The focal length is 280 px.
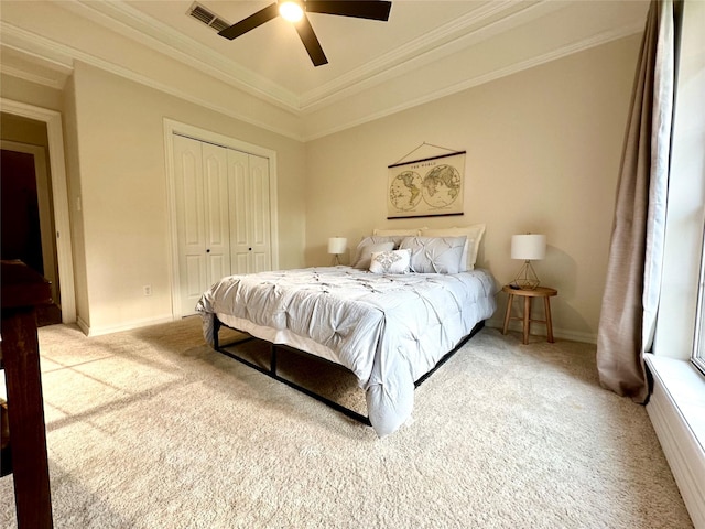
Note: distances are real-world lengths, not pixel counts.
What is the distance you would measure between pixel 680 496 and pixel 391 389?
1.11 m

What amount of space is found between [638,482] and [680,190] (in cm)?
154

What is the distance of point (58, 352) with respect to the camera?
2.42 meters

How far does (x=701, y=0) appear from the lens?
1.53 m

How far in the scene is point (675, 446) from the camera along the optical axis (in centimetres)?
117

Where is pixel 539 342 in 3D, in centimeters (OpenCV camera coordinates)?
(175, 73, 267)

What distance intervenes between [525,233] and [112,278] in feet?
14.1

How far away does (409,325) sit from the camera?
154 cm

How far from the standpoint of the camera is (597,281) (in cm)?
261

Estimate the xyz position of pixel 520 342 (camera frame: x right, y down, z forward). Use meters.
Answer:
(1.57, 0.73, 2.66)

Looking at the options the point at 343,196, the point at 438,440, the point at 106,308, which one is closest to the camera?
the point at 438,440

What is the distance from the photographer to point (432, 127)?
11.4 ft

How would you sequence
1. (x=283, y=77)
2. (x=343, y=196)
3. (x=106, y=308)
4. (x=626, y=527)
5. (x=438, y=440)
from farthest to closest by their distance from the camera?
(x=343, y=196)
(x=283, y=77)
(x=106, y=308)
(x=438, y=440)
(x=626, y=527)

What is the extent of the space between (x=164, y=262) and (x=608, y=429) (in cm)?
407

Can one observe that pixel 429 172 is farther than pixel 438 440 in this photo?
Yes

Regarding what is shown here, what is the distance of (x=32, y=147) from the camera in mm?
3549

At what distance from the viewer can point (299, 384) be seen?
6.20ft

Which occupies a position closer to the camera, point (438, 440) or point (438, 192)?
point (438, 440)

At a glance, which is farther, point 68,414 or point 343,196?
point 343,196

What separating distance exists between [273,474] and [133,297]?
287cm

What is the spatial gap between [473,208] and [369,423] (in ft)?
8.67

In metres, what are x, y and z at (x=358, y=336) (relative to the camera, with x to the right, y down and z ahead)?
(0.03, 0.36, 1.41)

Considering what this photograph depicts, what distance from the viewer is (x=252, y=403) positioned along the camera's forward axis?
1660mm
